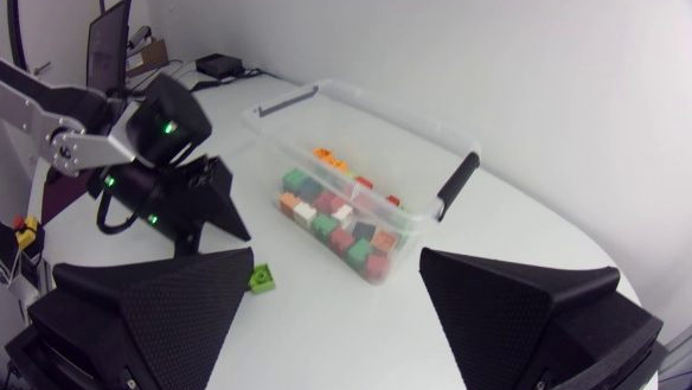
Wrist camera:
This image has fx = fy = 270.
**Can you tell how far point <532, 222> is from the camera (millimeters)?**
463 mm.

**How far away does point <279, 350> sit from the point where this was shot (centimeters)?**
Its depth is about 28.5 cm.

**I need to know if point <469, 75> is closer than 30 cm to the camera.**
Nope.

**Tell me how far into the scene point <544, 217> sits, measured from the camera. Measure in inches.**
Approximately 18.6 in.

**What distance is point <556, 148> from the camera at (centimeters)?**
About 43.9 cm from the camera.

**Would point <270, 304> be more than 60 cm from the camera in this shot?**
Nope.

